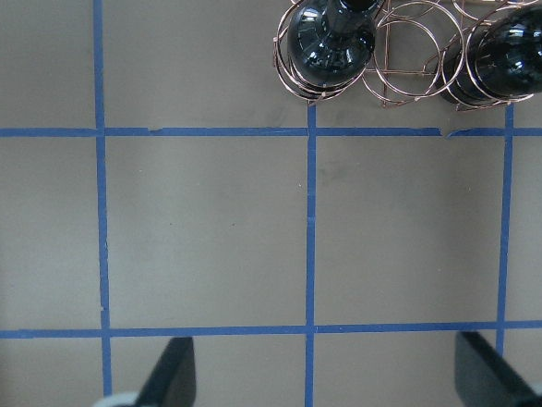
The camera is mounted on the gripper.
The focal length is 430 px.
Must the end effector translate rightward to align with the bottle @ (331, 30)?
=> Yes.
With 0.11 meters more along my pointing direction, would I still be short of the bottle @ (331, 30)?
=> Yes.
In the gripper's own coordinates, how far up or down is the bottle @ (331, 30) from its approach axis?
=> Up by 0.152 meters.
